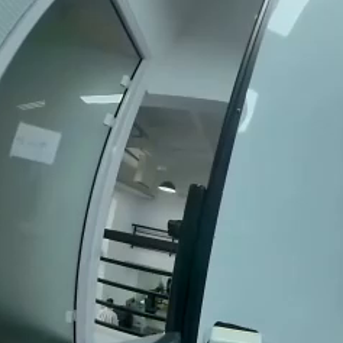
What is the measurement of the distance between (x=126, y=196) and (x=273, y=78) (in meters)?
4.009

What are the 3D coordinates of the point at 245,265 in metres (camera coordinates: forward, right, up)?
(0.238, 0.084, -0.113)

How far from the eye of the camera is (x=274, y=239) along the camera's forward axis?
0.238 metres

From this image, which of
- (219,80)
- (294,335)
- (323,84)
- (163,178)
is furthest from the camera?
(163,178)

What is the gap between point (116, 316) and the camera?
1.923 meters

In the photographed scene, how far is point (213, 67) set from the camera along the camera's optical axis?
1.783 metres

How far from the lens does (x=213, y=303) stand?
0.765 ft

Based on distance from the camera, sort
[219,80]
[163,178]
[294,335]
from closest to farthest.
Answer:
[294,335]
[219,80]
[163,178]

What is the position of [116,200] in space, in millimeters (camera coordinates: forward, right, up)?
(4177, -993, -491)

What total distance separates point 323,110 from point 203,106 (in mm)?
1592

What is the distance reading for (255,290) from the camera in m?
0.226

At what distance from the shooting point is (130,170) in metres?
4.056

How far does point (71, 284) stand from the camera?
147.1 centimetres

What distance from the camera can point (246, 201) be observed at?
0.260 metres

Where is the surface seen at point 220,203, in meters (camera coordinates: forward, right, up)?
(0.266, 0.059, -0.038)

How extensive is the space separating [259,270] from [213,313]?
0.081m

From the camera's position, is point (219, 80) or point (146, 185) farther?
point (146, 185)

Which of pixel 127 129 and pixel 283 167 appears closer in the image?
pixel 283 167

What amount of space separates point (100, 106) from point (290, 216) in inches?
62.03

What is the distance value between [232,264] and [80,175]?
1461 mm

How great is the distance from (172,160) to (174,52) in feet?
6.243

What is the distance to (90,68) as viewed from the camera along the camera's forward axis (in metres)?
1.456
